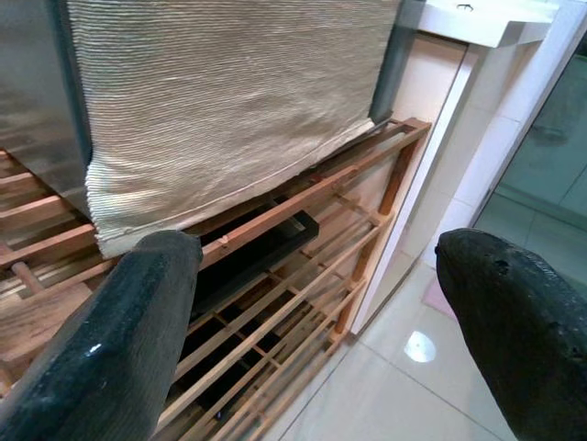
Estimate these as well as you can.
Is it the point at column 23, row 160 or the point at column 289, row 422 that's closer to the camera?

the point at column 23, row 160

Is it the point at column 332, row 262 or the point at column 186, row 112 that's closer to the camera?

the point at column 186, row 112

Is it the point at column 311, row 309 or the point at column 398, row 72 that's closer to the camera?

the point at column 398, row 72

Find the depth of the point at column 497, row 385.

76 millimetres

